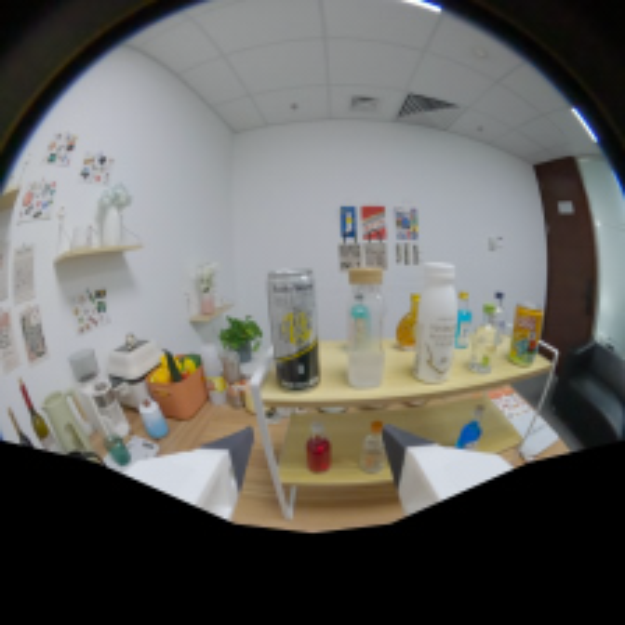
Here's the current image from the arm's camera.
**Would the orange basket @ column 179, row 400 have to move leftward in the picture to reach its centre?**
no

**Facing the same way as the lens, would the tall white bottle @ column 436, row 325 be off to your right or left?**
right

